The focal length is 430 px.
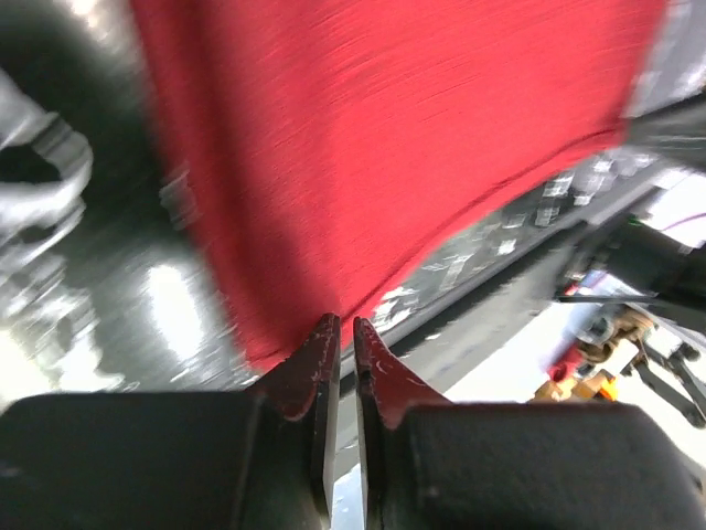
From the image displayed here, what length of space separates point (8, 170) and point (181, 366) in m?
0.08

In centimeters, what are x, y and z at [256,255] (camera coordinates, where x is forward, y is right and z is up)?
(11.4, -2.6, 0.4)

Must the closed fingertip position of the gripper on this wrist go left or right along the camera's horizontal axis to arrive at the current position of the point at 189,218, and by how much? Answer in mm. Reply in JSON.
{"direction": "left", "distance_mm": 42}

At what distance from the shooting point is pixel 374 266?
153 mm

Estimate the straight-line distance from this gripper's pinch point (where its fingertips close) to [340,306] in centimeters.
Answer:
0.7

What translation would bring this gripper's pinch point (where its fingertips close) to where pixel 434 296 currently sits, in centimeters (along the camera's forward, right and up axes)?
(10.6, 4.9, 0.3)

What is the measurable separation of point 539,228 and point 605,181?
95 mm

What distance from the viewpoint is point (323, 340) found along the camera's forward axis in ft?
0.38

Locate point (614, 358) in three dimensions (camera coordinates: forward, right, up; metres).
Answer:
(0.819, 0.500, -0.171)

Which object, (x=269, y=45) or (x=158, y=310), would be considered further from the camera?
(x=158, y=310)

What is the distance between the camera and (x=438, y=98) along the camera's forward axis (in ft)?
0.41

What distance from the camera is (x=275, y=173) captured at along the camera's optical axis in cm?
10.2

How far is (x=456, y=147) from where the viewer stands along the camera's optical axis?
146 millimetres

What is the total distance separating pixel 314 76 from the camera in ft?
0.31

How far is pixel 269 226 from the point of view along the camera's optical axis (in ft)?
0.36

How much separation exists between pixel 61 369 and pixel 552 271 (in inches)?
15.10

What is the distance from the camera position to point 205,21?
2.95 inches

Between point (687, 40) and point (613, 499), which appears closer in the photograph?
point (613, 499)

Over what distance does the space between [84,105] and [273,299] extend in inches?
2.63

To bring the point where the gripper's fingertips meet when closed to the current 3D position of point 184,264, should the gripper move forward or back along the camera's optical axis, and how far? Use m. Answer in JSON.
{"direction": "back", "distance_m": 0.027}

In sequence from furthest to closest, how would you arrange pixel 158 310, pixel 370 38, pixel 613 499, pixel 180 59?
pixel 158 310, pixel 370 38, pixel 180 59, pixel 613 499

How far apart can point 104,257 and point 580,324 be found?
818mm

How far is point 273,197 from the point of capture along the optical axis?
0.346 ft

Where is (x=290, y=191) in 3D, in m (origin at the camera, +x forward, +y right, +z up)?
(0.108, -0.016, 0.019)

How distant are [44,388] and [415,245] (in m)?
0.13

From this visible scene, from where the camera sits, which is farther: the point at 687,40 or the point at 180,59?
the point at 687,40

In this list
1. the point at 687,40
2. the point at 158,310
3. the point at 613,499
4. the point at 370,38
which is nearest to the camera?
the point at 613,499
